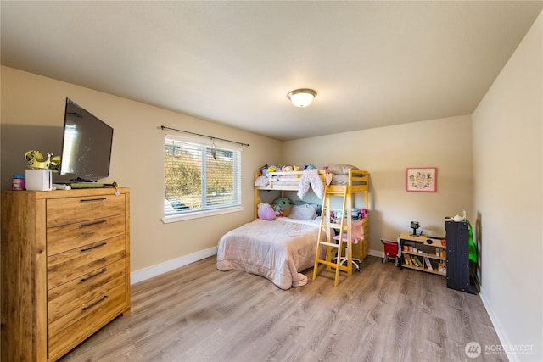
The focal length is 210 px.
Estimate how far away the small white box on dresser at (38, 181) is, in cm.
150.4
